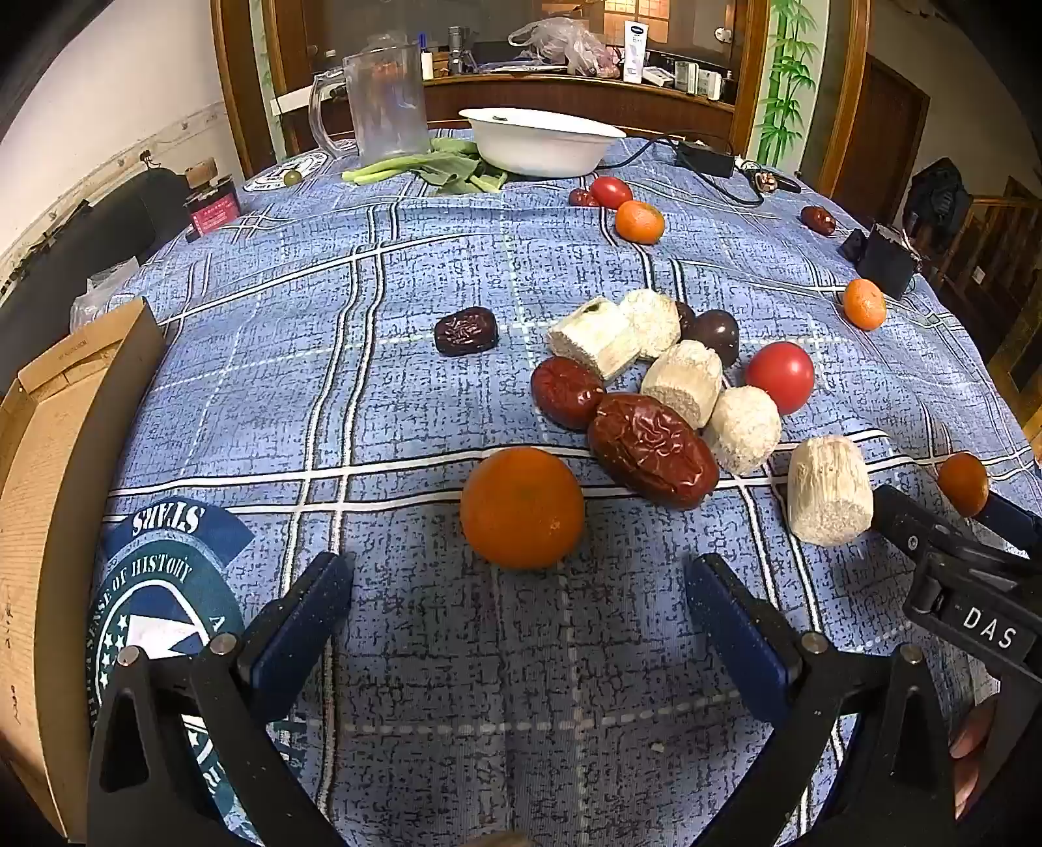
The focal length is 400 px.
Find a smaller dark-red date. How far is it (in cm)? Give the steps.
Pixel: (570, 392)
Edges: (550, 418), (580, 364)
Size in pixels = √((580 − 550)² + (418 − 364)²) = 62 px
Real size ≈ 2.1 cm
Distance from the camera = focal length × real size ÷ size in pixels = 400 × 2.1 ÷ 62 = 13.5 cm
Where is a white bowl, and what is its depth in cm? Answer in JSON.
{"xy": [529, 142], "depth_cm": 25.2}
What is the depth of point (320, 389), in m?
0.153
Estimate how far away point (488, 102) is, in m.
0.646
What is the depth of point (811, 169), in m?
0.625
